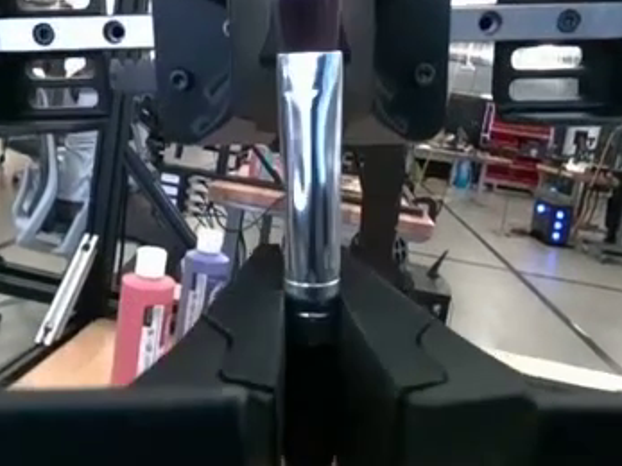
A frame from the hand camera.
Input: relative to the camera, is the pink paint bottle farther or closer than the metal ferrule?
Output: Farther
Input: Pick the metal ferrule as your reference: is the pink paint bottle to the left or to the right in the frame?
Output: Left
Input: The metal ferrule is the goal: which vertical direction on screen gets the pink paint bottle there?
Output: Up
